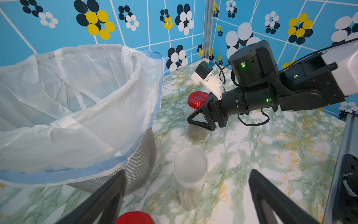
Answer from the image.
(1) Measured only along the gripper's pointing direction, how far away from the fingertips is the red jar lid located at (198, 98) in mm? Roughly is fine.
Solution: around 253 millimetres
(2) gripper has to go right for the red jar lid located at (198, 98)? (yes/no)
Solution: yes
